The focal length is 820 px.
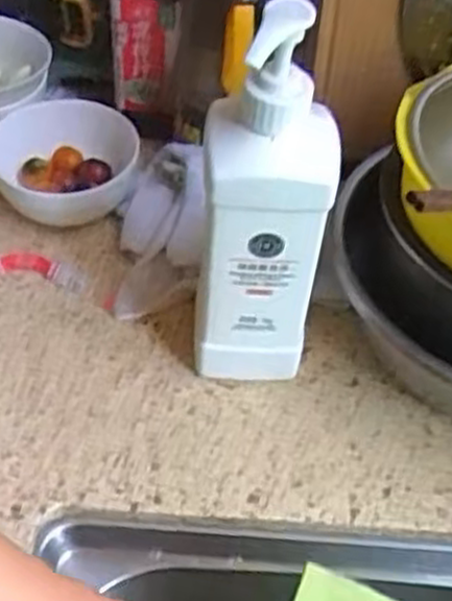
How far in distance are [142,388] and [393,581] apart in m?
0.224

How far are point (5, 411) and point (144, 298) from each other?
0.455 feet

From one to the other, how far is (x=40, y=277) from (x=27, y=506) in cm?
20.4

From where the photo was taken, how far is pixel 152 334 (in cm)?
64.9

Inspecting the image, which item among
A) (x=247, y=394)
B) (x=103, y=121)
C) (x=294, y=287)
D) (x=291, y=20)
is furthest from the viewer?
(x=103, y=121)

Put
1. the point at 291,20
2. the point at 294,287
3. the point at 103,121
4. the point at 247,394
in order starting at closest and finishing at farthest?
1. the point at 291,20
2. the point at 294,287
3. the point at 247,394
4. the point at 103,121

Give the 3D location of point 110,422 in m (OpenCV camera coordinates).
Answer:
(-0.084, 0.088, 0.596)

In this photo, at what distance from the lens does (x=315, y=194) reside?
47.9 cm

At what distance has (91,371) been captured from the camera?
2.047 ft

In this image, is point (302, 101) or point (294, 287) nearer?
point (302, 101)

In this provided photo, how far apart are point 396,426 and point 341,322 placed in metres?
0.099

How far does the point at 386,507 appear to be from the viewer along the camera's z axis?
567 millimetres

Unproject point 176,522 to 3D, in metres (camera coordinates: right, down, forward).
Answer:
(-0.033, 0.150, 0.559)

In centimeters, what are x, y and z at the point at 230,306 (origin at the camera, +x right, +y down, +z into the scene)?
(0.3, 0.4, 56.4)

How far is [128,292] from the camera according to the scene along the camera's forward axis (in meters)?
0.670

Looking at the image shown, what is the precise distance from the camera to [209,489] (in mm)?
565

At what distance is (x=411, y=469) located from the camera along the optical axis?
0.587 meters

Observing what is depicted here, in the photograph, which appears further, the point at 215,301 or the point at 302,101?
the point at 215,301

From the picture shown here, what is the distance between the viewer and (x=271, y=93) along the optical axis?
45.3 centimetres

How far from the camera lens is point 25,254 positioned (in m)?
0.679

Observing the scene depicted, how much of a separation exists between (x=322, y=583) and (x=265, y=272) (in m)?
0.196

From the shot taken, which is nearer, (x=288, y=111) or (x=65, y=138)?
(x=288, y=111)

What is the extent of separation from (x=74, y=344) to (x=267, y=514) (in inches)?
7.92
